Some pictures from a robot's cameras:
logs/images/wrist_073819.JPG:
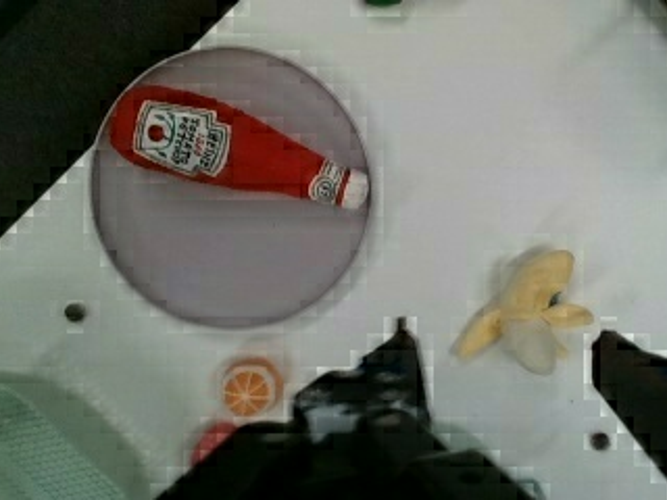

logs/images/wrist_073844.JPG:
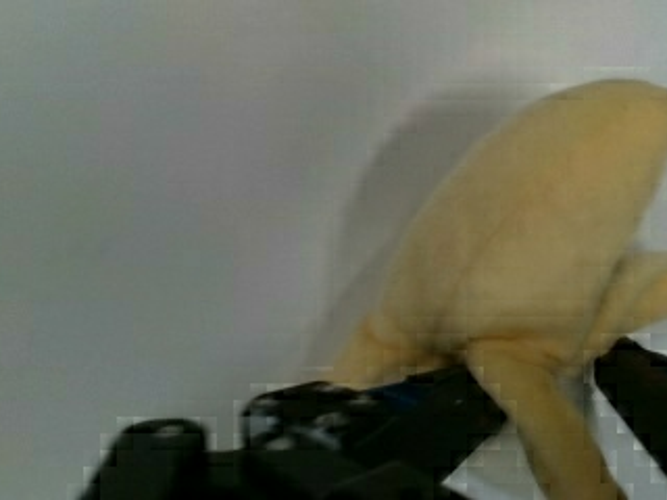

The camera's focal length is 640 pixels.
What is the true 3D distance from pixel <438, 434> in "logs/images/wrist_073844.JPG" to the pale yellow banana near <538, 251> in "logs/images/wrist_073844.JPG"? 0.045 m
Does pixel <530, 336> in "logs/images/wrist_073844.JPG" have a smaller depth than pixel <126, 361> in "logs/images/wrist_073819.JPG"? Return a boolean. true
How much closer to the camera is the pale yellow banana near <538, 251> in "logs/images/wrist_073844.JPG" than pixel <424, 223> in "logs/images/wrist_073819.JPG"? 0.453 m
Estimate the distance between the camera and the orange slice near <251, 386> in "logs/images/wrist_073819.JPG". 0.597 m
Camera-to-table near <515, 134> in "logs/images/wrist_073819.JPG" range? 0.583 m
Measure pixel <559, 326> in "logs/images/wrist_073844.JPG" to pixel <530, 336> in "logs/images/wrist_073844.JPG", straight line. 0.007 m
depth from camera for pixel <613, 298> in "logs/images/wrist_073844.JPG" 0.146 m
